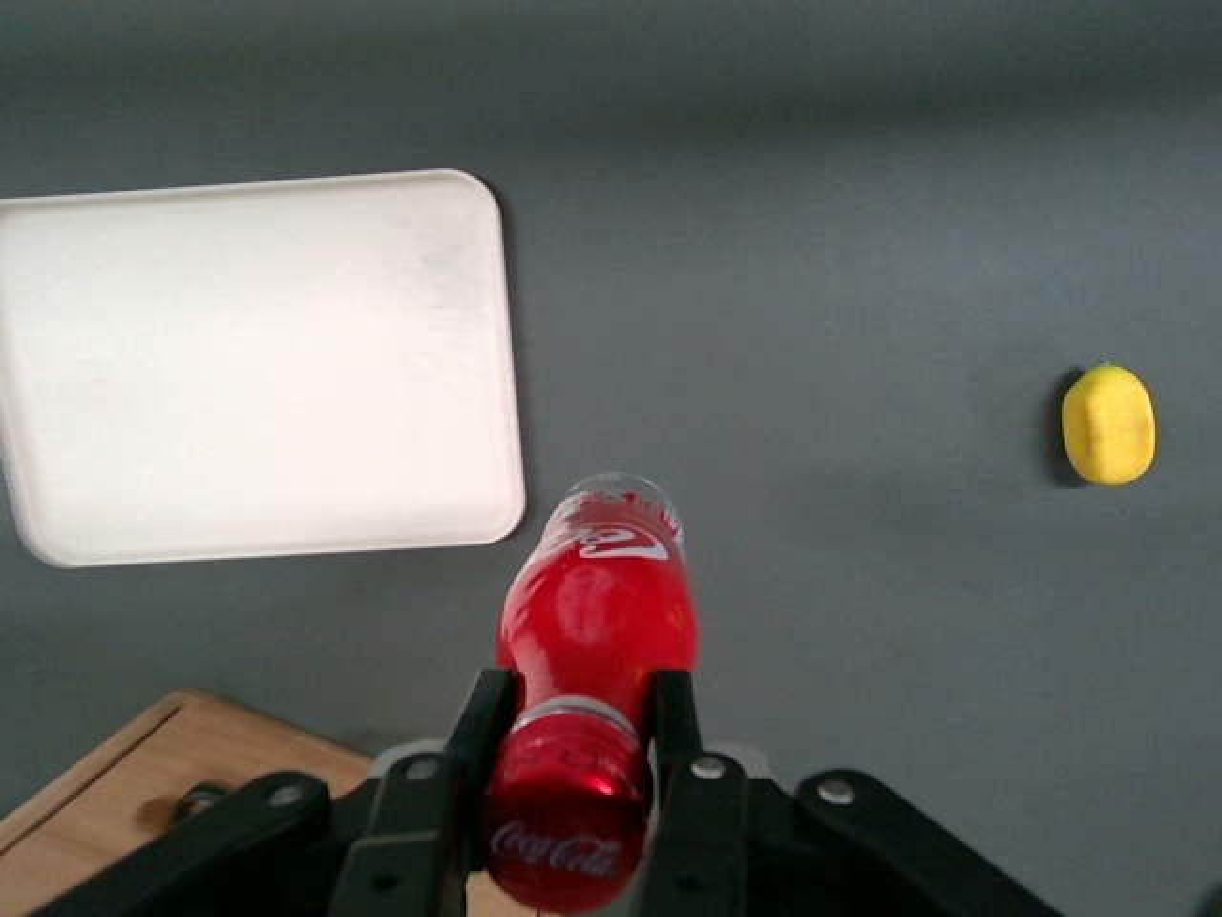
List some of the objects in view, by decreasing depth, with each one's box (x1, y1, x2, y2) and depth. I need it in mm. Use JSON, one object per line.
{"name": "white rectangular tray", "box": [0, 170, 525, 565], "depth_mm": 535}
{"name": "yellow lemon", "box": [1062, 363, 1155, 485], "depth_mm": 500}

